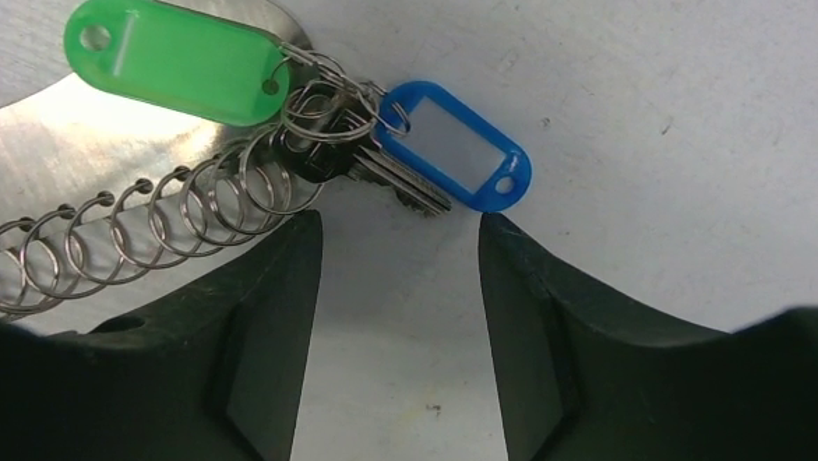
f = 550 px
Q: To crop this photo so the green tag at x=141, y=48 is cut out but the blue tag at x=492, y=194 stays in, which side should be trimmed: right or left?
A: Left.
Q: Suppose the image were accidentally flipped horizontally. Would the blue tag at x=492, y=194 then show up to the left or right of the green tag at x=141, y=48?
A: Left.
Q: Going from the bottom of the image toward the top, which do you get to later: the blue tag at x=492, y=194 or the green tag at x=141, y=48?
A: The green tag.
